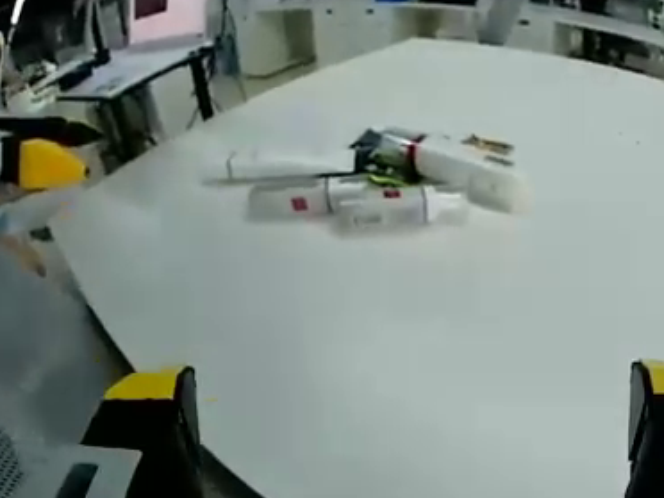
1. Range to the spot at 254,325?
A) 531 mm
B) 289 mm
B)
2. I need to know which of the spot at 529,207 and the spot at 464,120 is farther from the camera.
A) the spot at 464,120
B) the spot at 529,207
A)
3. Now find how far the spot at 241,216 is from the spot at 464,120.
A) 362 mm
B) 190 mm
A)
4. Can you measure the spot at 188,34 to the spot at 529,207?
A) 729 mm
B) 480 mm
A)
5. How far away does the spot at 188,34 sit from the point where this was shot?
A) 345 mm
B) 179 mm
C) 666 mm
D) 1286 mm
C)
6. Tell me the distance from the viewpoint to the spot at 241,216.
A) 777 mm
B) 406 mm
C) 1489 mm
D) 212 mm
B)
